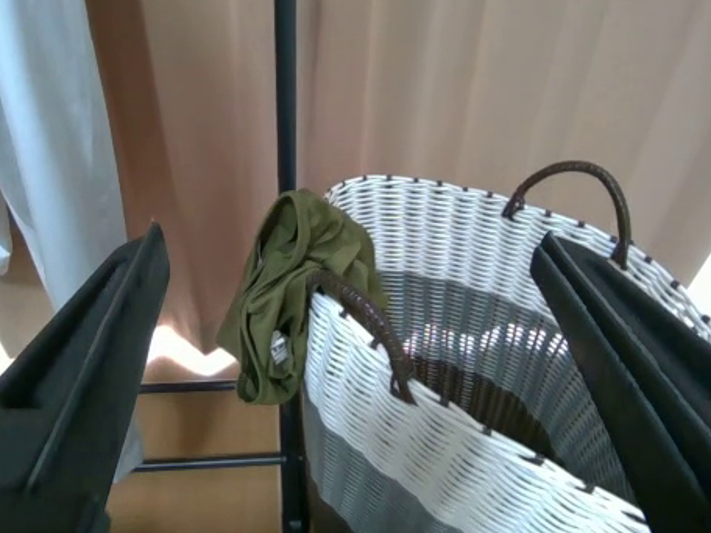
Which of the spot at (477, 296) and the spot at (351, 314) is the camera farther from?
The spot at (477, 296)
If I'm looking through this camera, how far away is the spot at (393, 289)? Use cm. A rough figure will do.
80 cm
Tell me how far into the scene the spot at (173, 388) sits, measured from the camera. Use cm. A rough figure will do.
87 cm
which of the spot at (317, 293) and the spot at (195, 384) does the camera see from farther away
The spot at (195, 384)
